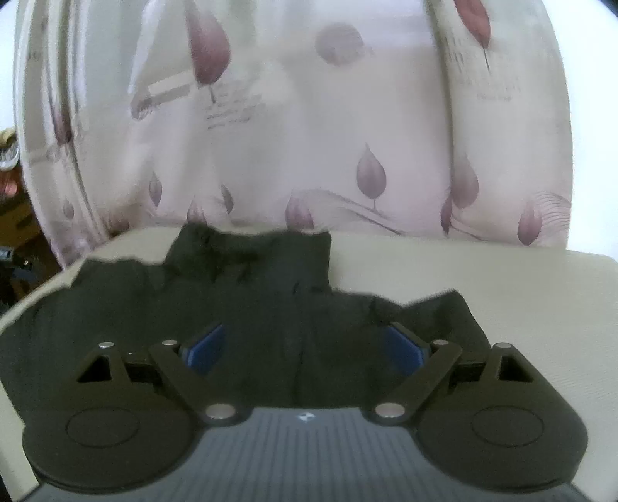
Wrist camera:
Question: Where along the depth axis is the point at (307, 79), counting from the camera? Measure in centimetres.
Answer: 39.2 cm

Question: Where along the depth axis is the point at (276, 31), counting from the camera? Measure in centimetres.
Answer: 34.6 cm

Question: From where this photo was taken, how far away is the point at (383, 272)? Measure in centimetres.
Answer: 39.1 cm

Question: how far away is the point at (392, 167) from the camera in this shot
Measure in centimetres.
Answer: 43.4 cm

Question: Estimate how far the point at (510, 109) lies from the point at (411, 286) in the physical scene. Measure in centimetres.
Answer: 30.1 cm

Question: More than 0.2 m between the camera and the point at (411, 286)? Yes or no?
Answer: Yes

